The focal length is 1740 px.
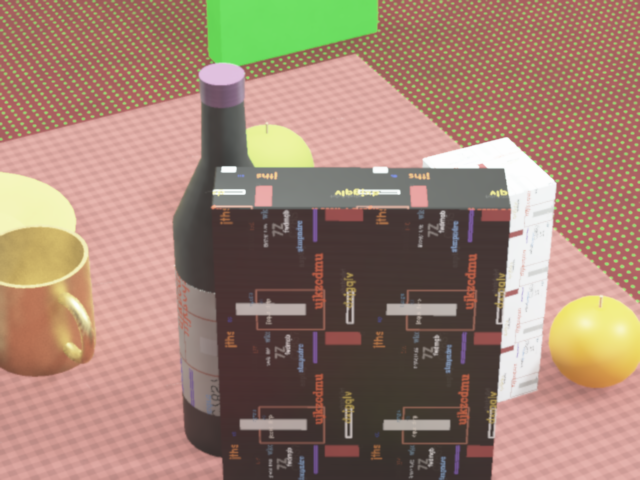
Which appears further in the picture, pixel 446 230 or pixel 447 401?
pixel 447 401

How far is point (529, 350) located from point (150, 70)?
2130mm

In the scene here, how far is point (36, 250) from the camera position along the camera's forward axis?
1390mm

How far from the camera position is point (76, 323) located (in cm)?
134.8

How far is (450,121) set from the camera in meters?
3.188

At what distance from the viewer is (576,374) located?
131.9 centimetres

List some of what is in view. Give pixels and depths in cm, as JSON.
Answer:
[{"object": "box", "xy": [359, 320], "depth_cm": 113.0}]

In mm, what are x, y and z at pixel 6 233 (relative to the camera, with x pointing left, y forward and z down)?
(248, 1370, -5)

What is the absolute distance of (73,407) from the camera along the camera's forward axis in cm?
132.7

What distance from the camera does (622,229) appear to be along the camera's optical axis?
2894 mm

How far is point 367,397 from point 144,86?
7.208 ft

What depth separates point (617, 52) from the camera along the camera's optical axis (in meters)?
3.408

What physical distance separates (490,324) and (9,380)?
1.382 feet

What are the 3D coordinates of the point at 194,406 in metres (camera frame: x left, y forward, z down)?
(0.091, 1.264, 0.121)

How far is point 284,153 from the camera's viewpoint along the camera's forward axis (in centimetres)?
150.3

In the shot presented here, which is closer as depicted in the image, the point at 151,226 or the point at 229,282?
the point at 229,282

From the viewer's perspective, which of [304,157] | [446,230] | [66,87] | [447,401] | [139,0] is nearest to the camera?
[446,230]

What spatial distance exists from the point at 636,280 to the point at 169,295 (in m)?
1.470
